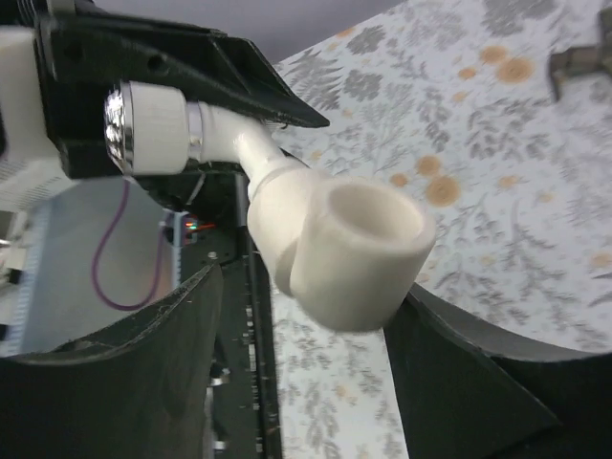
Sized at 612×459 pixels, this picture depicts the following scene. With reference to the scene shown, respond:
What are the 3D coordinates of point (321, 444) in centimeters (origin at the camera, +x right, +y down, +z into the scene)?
(1.8, 21.8, 38.1)

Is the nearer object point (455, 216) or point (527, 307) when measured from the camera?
point (527, 307)

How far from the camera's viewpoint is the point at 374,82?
545 mm

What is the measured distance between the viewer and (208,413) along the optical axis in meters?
0.439

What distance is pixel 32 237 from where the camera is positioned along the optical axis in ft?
2.485

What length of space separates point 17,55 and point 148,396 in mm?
165

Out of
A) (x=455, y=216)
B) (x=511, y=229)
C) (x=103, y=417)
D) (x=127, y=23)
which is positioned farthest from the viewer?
(x=455, y=216)

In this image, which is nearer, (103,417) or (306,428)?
(103,417)

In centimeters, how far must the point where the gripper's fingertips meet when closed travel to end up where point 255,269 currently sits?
36.3

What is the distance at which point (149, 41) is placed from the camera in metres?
0.175

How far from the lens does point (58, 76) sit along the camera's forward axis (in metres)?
0.156

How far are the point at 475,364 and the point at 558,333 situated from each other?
339 mm

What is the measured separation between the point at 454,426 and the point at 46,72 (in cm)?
19.9

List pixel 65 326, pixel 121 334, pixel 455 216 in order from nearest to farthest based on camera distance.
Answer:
1. pixel 121 334
2. pixel 455 216
3. pixel 65 326

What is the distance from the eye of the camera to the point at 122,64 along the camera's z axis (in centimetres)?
16.2

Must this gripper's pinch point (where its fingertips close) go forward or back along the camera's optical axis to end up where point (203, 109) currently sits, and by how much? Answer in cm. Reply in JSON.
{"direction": "forward", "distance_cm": 2.1}

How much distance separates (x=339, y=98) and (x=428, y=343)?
0.522 m

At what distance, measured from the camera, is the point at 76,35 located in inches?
5.94

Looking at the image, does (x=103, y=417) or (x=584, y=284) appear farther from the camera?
(x=584, y=284)

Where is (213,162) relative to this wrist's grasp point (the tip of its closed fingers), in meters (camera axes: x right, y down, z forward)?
(-0.041, -0.050, 0.028)

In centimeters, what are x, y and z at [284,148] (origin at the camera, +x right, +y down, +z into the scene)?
(-3.0, -12.4, 56.7)

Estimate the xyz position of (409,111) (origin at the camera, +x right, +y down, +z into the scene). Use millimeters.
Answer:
(141, -159, 498)

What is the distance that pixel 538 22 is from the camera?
46.9cm

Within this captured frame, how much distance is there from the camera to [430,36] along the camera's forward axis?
1.751 ft

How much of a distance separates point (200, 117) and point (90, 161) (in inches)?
2.48

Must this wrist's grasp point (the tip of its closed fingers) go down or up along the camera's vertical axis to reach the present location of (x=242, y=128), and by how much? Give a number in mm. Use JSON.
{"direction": "up", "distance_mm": 64}

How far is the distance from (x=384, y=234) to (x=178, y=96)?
11.9 centimetres
